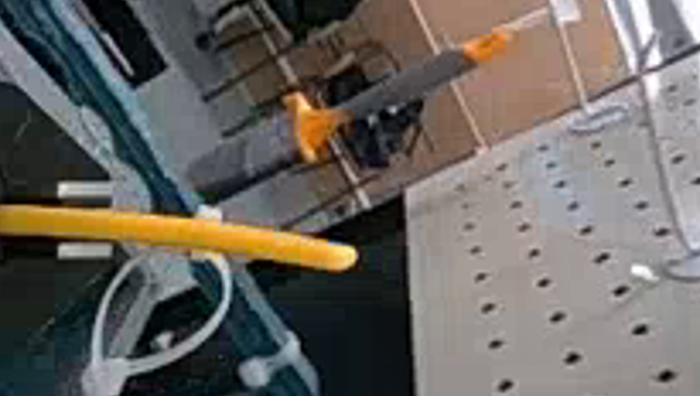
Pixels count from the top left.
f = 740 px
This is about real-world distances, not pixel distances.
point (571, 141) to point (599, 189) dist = 0.07 m
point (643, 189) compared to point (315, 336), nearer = point (643, 189)
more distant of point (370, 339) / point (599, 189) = point (370, 339)
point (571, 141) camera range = 0.46 m
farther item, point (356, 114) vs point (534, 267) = point (356, 114)
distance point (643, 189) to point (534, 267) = 0.07 m
